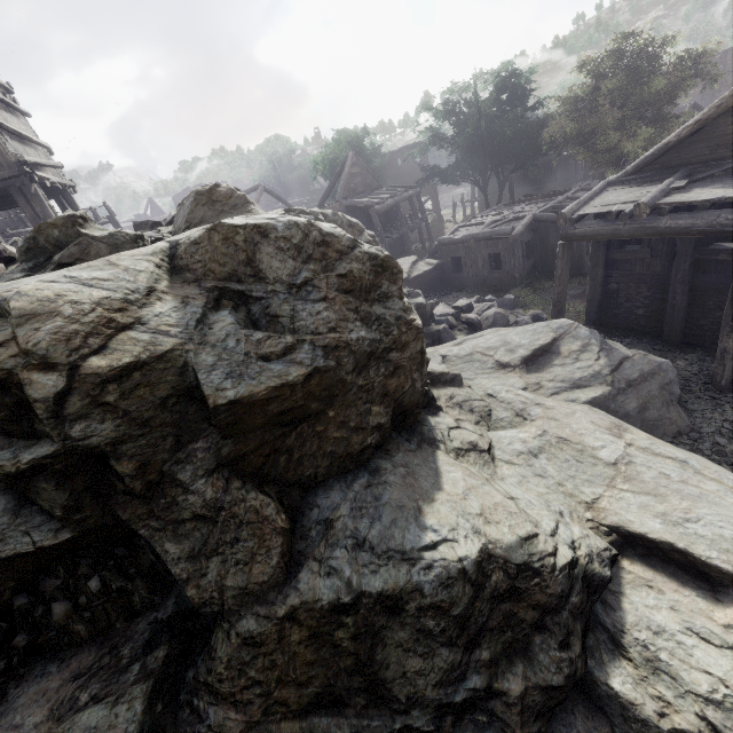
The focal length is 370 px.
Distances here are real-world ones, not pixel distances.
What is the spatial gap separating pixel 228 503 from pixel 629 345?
13.4 metres

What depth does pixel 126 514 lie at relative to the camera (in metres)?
3.57

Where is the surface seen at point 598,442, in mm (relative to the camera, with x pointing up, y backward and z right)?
(-1366, -6574, 4160)

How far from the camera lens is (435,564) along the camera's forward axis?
3820mm

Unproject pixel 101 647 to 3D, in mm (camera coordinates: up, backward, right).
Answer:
(-2825, -3682, -2663)

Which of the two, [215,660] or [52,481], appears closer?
[52,481]

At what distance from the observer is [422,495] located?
4559 millimetres

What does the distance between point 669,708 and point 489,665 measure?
179 cm

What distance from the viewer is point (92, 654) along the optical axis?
3.63 m

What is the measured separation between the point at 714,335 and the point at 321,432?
12.8m

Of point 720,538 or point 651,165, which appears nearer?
point 720,538

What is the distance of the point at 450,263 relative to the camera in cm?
2144

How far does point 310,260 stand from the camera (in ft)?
15.9

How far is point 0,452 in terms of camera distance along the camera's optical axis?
3041mm

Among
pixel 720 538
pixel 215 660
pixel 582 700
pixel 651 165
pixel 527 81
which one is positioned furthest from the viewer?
pixel 527 81

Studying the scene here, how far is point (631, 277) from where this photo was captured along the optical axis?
1234cm

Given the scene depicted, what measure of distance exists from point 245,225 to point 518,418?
6.39 m

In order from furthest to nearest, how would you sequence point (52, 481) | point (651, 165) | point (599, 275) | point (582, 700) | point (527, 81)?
point (527, 81) → point (599, 275) → point (651, 165) → point (582, 700) → point (52, 481)

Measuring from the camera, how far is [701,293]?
35.8 ft

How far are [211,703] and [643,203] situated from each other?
1295cm

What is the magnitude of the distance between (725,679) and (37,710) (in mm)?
6595

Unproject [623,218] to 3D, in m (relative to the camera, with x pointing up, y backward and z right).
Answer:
(4.03, -9.96, 6.99)

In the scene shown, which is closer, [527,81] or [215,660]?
[215,660]
